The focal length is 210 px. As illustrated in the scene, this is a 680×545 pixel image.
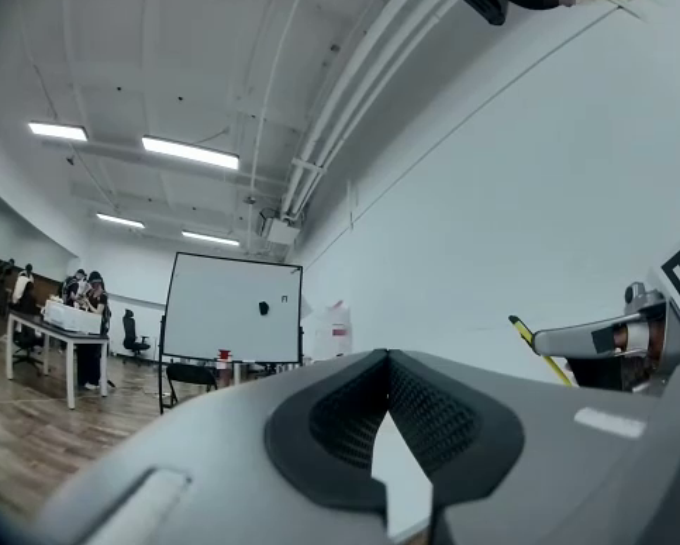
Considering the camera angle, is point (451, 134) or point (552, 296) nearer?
point (552, 296)

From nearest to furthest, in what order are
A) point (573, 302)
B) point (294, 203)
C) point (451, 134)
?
point (573, 302) → point (451, 134) → point (294, 203)

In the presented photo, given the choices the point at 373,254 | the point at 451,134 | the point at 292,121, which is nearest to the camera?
the point at 451,134

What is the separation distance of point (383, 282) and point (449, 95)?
1.40 meters

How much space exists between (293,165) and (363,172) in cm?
137.7

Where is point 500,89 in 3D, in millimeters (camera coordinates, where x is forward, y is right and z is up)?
(653, 781, 945)

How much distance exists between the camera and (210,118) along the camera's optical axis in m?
2.24

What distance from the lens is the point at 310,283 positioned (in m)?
3.25

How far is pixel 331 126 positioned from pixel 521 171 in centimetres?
227.8

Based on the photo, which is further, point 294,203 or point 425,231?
point 294,203

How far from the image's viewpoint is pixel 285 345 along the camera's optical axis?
1.85 metres

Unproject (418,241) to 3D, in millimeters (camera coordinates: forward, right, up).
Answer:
(1176, 460, 181)

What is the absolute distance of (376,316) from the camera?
1510 mm

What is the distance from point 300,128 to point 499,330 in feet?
9.55

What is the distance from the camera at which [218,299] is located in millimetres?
1797

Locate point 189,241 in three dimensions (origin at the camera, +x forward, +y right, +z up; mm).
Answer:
(4711, -3626, 662)

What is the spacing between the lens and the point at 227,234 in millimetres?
4764

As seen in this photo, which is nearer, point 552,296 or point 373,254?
point 552,296

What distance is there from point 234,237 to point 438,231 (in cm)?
488.3

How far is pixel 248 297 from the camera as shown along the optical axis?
6.129 feet

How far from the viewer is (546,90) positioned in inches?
17.13

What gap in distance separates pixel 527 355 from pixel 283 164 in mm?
3577

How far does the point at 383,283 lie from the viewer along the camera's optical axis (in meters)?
1.47
